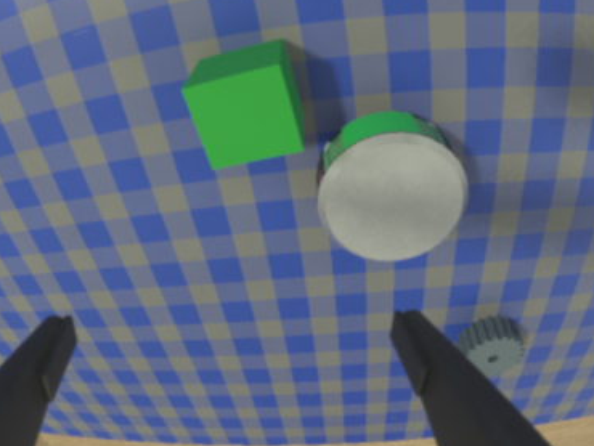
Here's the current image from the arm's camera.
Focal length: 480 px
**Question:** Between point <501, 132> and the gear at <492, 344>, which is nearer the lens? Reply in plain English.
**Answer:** Point <501, 132> is closest.

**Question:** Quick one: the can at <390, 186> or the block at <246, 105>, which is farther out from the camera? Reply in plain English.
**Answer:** The can.

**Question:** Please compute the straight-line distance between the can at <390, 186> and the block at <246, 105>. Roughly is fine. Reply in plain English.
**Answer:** Best guess: 9 cm.

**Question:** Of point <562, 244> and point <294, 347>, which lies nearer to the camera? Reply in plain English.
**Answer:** Pretty sure it's point <562, 244>.

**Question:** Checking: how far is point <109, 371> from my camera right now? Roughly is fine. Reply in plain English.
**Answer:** Looks like 42 cm.

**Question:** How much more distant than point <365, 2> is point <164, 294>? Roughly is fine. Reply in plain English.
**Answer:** by 13 cm

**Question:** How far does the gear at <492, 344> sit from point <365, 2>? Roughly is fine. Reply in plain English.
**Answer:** They're about 26 cm apart.

